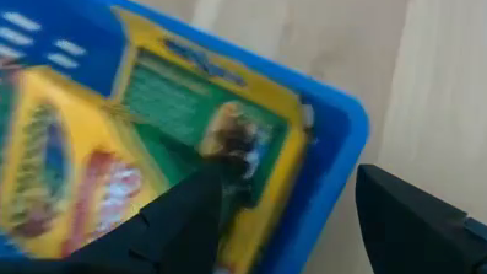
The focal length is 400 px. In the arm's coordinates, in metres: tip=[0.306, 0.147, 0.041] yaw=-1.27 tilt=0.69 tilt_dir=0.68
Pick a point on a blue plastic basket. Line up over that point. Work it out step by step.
Blue plastic basket: at (339, 122)
Going straight down, the gripper lands at: (293, 185)
Error right in the picture ≈ 0.016 m
Error up in the picture ≈ 0.014 m
Picture right, in the arm's axes = (cos(yaw), sin(yaw)) = (cos(-1.27), sin(-1.27)) = (0.296, -0.955)
Picture up, in the arm's axes = (-sin(yaw), cos(yaw)) = (0.955, 0.296)
Move = error right × picture right + error up × picture up = 0.016 × (0.296, -0.955) + 0.014 × (0.955, 0.296) = (0.018, -0.011) m
Goal = tip + move = (0.306, 0.147) + (0.018, -0.011) = (0.324, 0.136) m
Distance to move = √(0.018² + (-0.011)²) = 0.021 m
Lined up to begin with (within 0.02 m)? 0.021 ≥ 0.02, so no
